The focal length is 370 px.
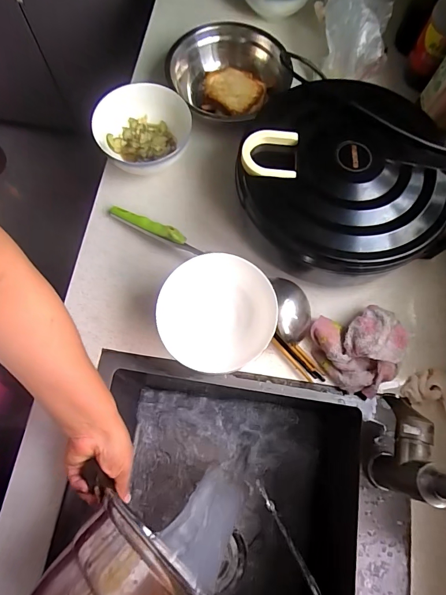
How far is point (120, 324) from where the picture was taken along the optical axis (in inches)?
21.54

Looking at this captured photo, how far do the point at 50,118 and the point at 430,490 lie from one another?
1793mm

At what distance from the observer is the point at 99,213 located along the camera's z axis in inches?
24.26

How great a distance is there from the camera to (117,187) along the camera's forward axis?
62.8 centimetres

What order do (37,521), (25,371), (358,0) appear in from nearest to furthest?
1. (25,371)
2. (37,521)
3. (358,0)

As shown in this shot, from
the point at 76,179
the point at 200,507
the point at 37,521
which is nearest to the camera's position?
the point at 37,521

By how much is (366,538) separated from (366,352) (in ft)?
0.760

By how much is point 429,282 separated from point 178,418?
482 millimetres

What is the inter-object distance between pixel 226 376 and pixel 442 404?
0.298 meters

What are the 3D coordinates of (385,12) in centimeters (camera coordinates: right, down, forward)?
(26.4, -46.4, 60.8)

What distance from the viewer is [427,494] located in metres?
0.376

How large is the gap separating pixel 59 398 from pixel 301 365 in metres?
0.314

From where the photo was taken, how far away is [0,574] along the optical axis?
0.449 m

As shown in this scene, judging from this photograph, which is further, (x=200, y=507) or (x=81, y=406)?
(x=200, y=507)

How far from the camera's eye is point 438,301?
561mm

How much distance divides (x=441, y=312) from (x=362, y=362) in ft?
0.521

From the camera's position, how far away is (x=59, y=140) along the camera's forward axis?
1689 mm

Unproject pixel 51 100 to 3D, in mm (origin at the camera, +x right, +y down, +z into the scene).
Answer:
(-663, -761, 1439)

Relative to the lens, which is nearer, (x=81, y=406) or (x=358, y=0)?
(x=81, y=406)

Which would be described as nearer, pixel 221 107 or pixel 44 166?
pixel 221 107

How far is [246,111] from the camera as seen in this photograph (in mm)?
654

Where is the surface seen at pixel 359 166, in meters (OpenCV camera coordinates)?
(0.176, -0.169, 0.482)

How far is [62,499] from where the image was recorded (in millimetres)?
481
